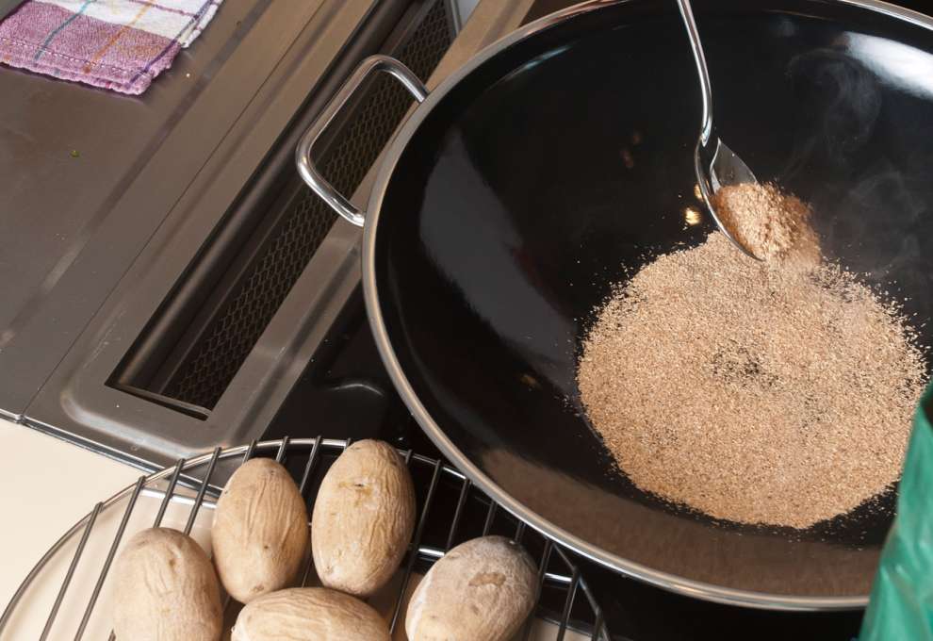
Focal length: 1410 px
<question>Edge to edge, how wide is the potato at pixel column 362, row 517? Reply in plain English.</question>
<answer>4.4 centimeters, roughly.</answer>
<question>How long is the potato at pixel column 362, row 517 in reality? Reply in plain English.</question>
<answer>6.7 centimeters.</answer>
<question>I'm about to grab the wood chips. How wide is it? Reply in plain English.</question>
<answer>Just about 16.5 centimeters.</answer>
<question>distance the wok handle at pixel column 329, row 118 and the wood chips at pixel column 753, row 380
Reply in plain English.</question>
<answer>Looks like 25.1 centimeters.</answer>
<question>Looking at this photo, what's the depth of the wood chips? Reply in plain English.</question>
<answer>It's about 71.5 centimeters away.</answer>
